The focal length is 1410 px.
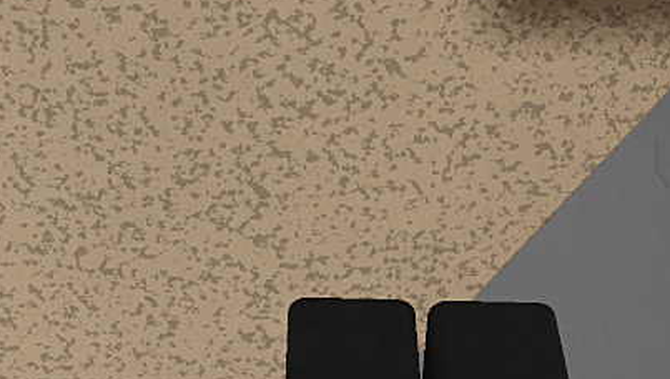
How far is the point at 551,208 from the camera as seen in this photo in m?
0.211

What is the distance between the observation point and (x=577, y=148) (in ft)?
0.675

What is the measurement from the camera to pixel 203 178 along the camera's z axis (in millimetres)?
208

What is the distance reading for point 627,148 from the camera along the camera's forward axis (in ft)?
1.020

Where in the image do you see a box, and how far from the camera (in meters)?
[95,143], 0.204 meters

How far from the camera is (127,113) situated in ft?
0.662
